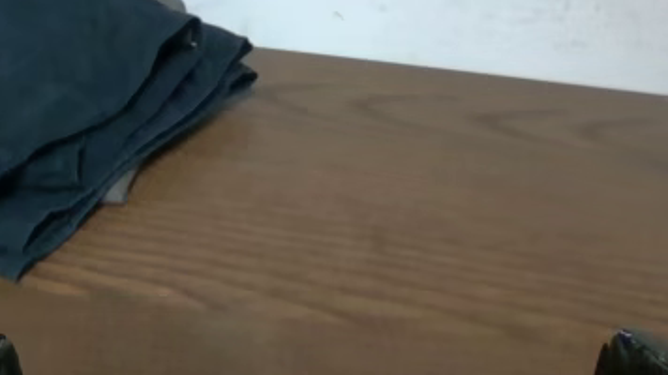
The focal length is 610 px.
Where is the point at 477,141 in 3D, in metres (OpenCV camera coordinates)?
(0.118, -0.038, 0.506)

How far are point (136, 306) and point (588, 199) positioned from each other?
32.8 cm

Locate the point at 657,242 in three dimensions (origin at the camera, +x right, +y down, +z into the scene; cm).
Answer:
(22.1, 3.7, 42.6)

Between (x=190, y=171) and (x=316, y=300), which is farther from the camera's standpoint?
(x=190, y=171)

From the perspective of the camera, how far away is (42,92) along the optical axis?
0.391 m

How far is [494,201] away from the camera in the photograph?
0.440m

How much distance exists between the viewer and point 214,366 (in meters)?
0.294

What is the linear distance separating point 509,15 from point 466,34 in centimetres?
4.4

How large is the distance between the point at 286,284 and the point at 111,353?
99 millimetres

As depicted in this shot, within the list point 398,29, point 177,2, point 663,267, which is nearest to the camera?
point 663,267

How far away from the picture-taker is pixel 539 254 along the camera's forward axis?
398 mm

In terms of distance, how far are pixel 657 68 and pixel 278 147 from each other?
41.1cm

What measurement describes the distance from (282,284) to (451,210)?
141 mm

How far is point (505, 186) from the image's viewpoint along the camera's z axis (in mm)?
458

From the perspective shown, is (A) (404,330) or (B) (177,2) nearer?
(A) (404,330)

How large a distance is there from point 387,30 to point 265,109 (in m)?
0.168

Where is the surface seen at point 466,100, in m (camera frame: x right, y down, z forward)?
(0.122, -0.081, 0.567)

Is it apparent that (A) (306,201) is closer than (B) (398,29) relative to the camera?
Yes

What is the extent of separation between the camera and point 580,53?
0.608m

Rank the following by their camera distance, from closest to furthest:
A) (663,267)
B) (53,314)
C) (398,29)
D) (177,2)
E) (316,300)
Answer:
(53,314) → (316,300) → (663,267) → (177,2) → (398,29)

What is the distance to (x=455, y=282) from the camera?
0.366 metres

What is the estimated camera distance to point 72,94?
392mm

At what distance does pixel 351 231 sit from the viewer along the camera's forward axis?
0.390 meters
